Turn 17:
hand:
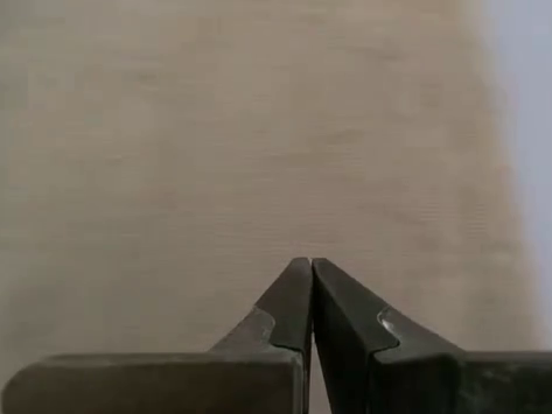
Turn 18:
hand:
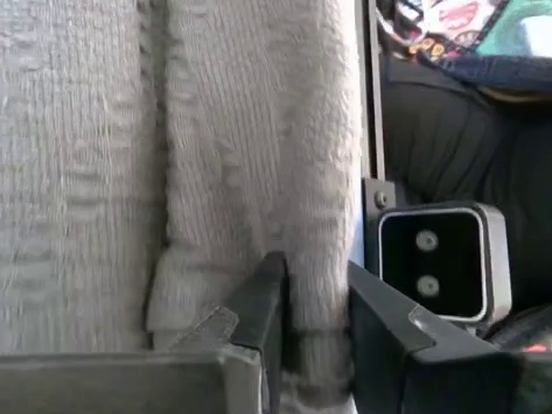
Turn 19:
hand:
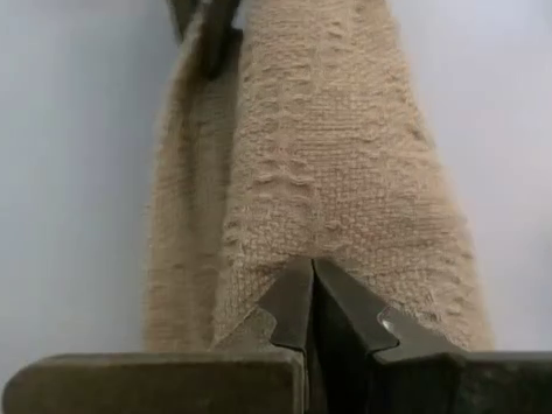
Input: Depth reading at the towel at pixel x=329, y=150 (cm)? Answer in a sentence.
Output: From the lens, the towel at pixel x=329, y=150 is about 11.5 cm away.
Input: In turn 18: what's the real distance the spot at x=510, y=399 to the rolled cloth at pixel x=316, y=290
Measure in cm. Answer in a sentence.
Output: A straight line from the spot at x=510, y=399 to the rolled cloth at pixel x=316, y=290 would be 5.3 cm long.
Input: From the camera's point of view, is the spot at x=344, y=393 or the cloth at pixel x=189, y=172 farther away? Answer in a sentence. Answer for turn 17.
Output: Between the cloth at pixel x=189, y=172 and the spot at x=344, y=393, the more distant from the lens is the cloth at pixel x=189, y=172.
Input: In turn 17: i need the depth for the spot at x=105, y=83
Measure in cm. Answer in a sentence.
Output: The estimated depth of the spot at x=105, y=83 from the camera is 16.7 cm.
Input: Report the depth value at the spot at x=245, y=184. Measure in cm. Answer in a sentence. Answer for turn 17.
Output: The spot at x=245, y=184 sits 16.0 cm from the camera.
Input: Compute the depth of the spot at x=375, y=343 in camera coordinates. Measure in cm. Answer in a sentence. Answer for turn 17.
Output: Looking through the camera, the spot at x=375, y=343 is about 6.0 cm away.
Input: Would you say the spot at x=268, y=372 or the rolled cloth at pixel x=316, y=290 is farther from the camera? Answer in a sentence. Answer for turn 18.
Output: Between the spot at x=268, y=372 and the rolled cloth at pixel x=316, y=290, the more distant from the lens is the rolled cloth at pixel x=316, y=290.
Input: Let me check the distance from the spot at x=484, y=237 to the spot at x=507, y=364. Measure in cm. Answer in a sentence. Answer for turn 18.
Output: The spot at x=484, y=237 and the spot at x=507, y=364 are 11.7 cm apart.
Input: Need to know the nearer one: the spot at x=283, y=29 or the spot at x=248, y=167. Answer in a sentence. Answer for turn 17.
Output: Between the spot at x=283, y=29 and the spot at x=248, y=167, the lens is nearest to the spot at x=248, y=167.
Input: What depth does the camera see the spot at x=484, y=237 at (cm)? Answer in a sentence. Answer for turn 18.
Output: The spot at x=484, y=237 lies at roughly 14.0 cm from the camera.
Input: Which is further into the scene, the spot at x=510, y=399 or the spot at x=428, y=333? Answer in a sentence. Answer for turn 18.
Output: Between the spot at x=428, y=333 and the spot at x=510, y=399, the one that lies farther from the camera is the spot at x=428, y=333.
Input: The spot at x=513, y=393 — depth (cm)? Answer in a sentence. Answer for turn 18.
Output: By my estimate, the spot at x=513, y=393 is 3.6 cm from the camera.
